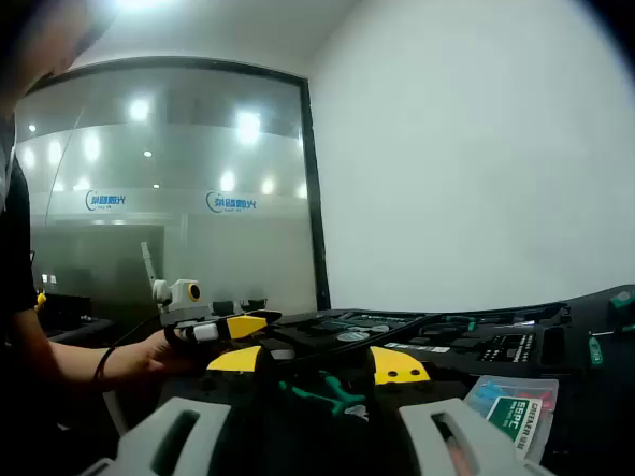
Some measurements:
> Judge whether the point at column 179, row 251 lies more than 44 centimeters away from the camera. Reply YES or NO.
YES
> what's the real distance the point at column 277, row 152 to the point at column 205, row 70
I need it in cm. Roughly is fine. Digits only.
77
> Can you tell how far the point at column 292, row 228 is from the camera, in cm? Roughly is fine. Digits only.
110
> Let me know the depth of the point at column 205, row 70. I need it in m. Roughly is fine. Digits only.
0.98
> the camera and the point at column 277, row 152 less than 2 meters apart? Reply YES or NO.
YES
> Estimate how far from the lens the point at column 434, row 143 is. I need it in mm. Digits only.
616
